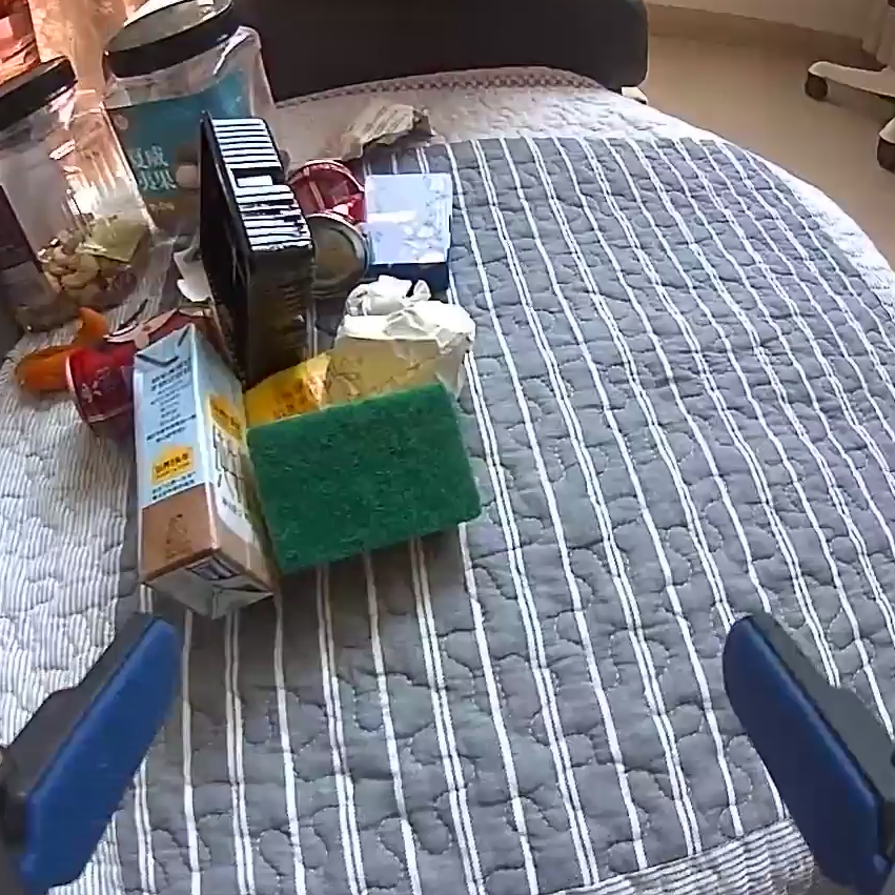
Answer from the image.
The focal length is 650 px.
Query: How much distance separates the camera from the striped grey quilt at <463, 771>? Answer in a sentence.
Result: The camera is separated from the striped grey quilt at <463, 771> by 8.8 inches.
Query: Give me a length estimate for the sponge at <374, 472>. Answer in a sentence.
Result: In real life, the sponge at <374, 472> is about 3.3 inches long.
Query: Is the sponge at <374, 472> more than 5.3 inches wide, edge to edge? (yes/no)
Result: no
